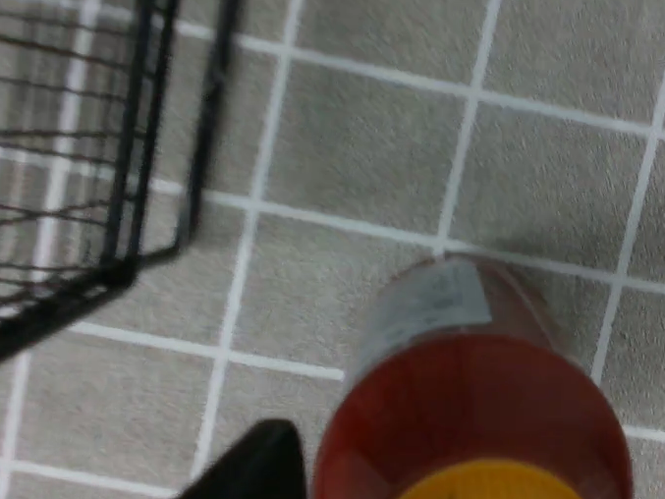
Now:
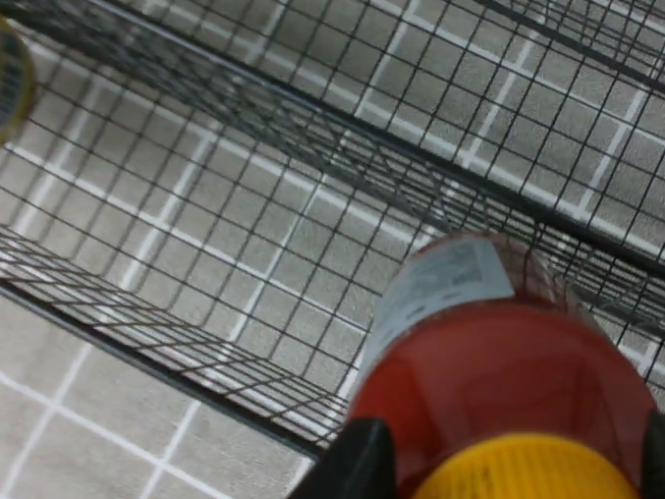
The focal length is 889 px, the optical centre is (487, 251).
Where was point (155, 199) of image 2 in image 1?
out of view
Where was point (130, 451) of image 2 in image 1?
out of view
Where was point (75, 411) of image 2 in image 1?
out of view
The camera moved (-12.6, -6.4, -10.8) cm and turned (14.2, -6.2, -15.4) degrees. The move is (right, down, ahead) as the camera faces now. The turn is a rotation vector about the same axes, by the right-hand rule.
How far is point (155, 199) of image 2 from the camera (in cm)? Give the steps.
Match in image 1: out of view, so can't triangulate
Depth ≈ 36.2 cm
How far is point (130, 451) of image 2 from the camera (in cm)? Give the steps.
Match in image 1: out of view, so can't triangulate
Depth ≈ 35.1 cm
